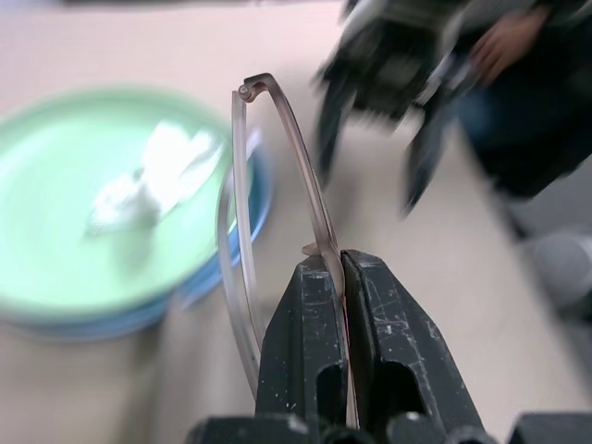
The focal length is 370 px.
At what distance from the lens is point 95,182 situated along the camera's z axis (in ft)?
0.867

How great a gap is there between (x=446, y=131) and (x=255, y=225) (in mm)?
124

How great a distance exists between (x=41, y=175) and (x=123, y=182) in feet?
0.203

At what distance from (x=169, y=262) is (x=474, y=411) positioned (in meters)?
0.199

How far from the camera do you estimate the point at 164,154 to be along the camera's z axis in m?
0.279

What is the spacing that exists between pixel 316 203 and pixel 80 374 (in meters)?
0.177

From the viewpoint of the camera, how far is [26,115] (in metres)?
0.282

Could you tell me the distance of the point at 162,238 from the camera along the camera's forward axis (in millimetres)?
238

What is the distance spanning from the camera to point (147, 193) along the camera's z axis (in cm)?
26.0

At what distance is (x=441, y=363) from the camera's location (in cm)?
6.1

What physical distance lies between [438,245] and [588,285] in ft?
0.695

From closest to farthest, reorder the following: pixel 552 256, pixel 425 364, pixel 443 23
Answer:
pixel 425 364, pixel 443 23, pixel 552 256

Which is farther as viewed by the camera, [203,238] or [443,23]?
[203,238]

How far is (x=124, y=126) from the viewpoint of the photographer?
29.6cm

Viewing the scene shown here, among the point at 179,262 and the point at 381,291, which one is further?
the point at 179,262

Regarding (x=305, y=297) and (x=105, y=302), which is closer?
(x=305, y=297)

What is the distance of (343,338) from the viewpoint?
0.065 m

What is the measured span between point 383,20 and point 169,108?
7.38 inches

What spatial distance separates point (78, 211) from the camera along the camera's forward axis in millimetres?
250

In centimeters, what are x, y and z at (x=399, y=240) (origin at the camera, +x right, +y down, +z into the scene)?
(7.0, 1.0, 24.7)

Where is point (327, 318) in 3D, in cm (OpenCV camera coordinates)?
(0.6, 1.7, 6.8)

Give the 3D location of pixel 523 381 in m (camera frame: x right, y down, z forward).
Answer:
(0.123, 0.085, 0.195)

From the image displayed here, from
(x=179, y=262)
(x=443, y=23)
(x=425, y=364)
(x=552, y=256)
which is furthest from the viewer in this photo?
(x=552, y=256)
